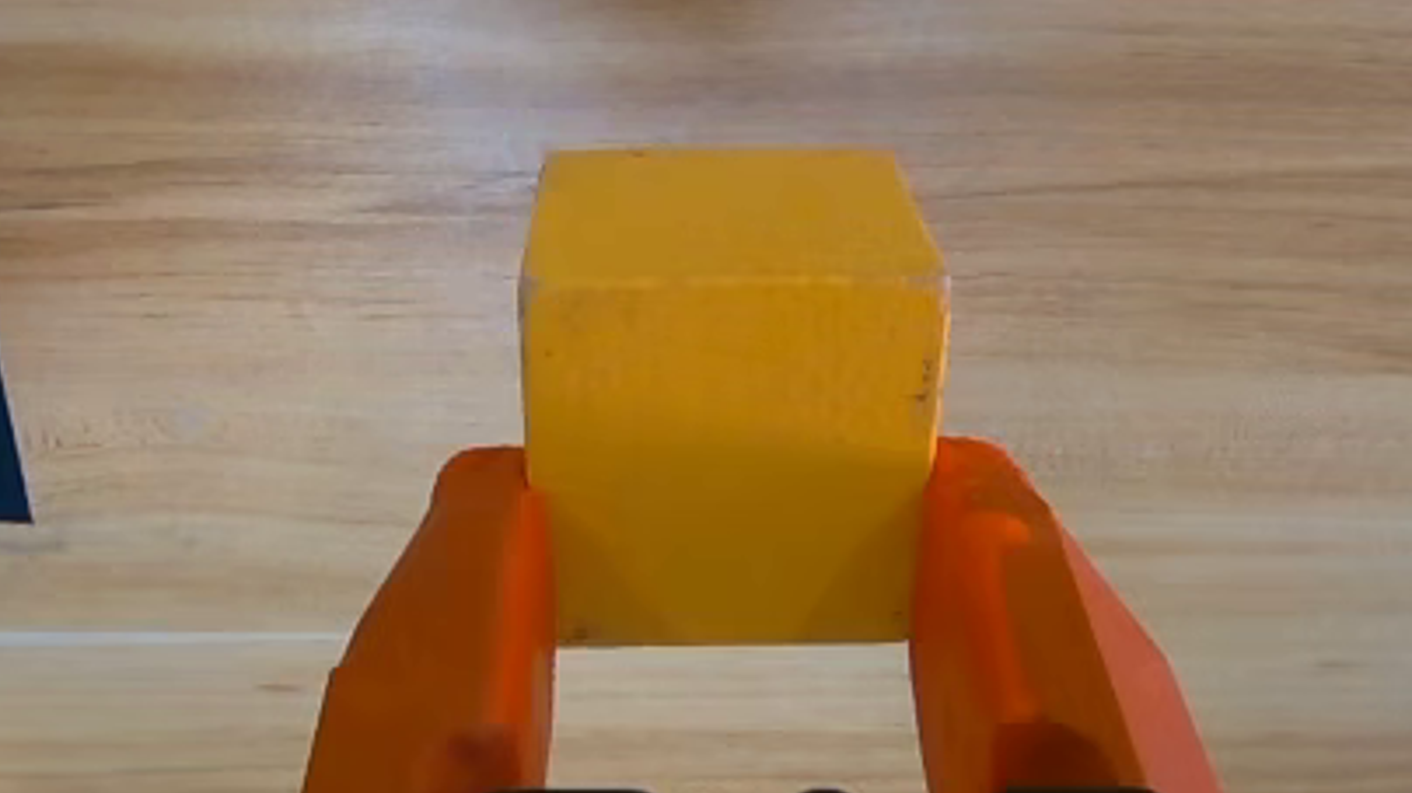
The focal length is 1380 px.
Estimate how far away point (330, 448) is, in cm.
27.5
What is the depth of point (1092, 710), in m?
0.101
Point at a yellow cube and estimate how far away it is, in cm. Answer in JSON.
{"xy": [728, 302], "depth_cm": 12.5}
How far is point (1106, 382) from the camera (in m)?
0.272
